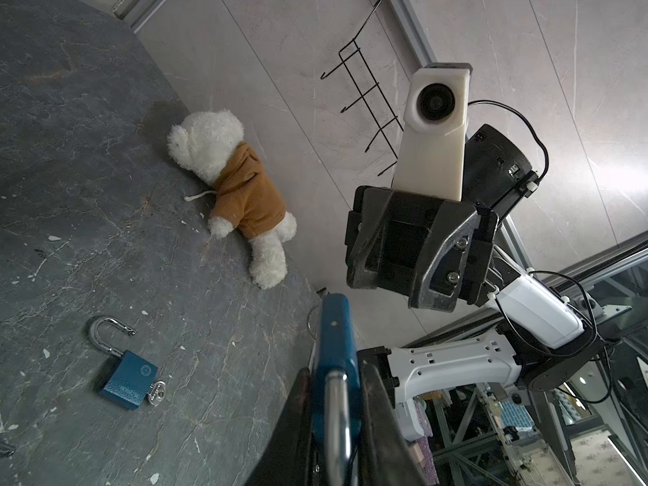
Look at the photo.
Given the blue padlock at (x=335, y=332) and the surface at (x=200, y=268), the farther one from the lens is the surface at (x=200, y=268).
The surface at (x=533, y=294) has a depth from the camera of thirty-two centimetres.
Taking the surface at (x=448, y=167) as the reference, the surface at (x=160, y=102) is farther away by thirty-five centimetres.
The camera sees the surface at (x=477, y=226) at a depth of eighteen centimetres.
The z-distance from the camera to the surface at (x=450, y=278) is seventeen centimetres.
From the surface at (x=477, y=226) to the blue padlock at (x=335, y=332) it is fourteen centimetres.
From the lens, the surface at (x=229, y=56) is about sixty centimetres away.
